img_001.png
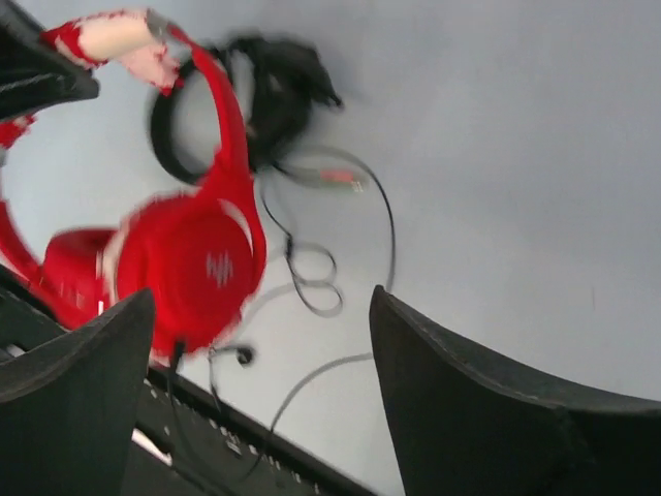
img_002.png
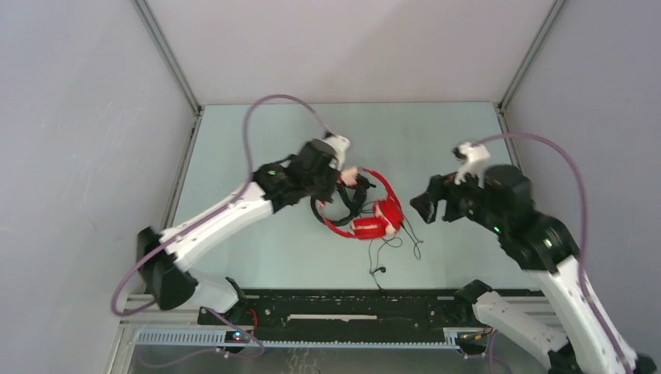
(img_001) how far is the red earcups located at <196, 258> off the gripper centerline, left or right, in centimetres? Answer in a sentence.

To line the gripper up with the red earcups located at <196, 258>, it needs to move 3.0 cm to the left.

